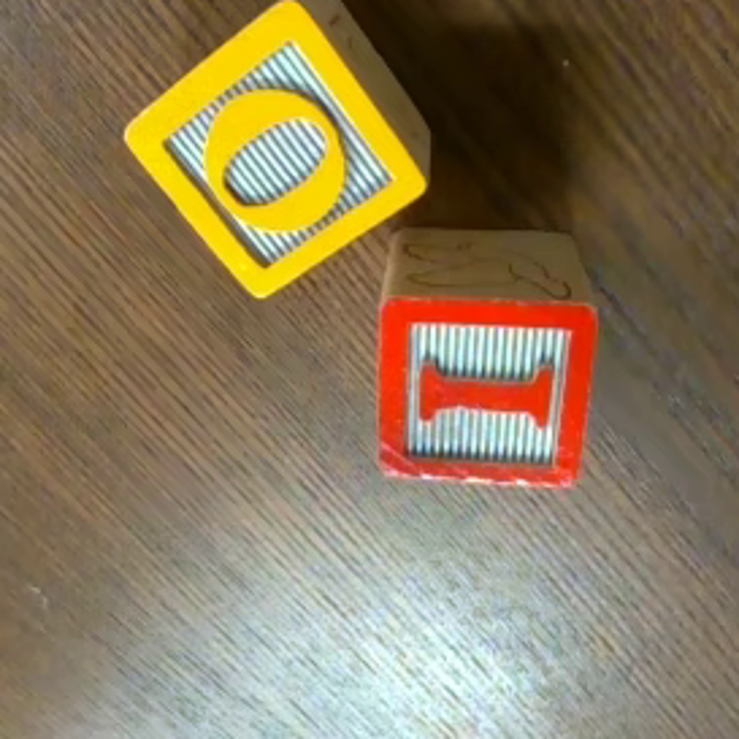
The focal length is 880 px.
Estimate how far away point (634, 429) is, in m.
0.158
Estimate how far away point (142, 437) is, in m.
0.176
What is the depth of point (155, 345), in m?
0.167
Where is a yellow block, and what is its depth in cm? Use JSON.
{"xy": [320, 87], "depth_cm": 11.3}
